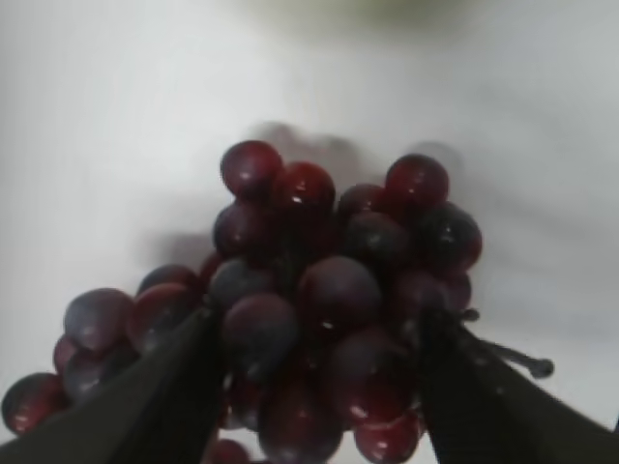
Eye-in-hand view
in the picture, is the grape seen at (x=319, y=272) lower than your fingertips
No.
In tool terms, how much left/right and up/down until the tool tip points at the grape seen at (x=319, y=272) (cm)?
Needs 0.0 centimetres left and 2.0 centimetres up to point at the grape seen at (x=319, y=272).
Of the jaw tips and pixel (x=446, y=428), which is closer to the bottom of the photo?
Pixel (x=446, y=428) is nearer the bottom of the photo than the jaw tips.
